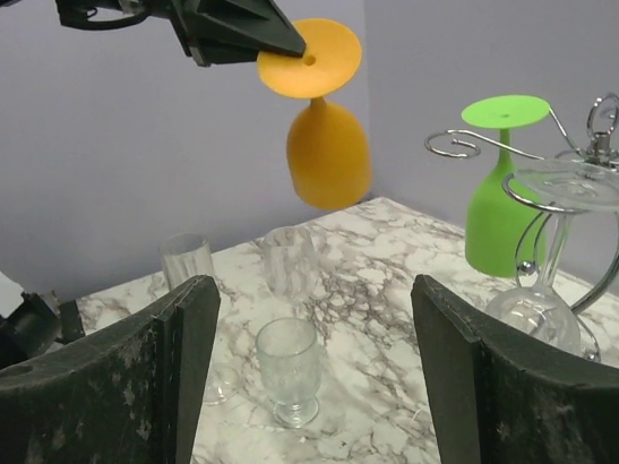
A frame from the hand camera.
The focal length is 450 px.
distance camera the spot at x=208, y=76 Roughly 83.0cm
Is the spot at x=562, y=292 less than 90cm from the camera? Yes
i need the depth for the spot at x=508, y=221 Roughly 42.0cm
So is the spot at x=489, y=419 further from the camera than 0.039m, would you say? Yes
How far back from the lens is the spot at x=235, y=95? Roughly 87.2cm
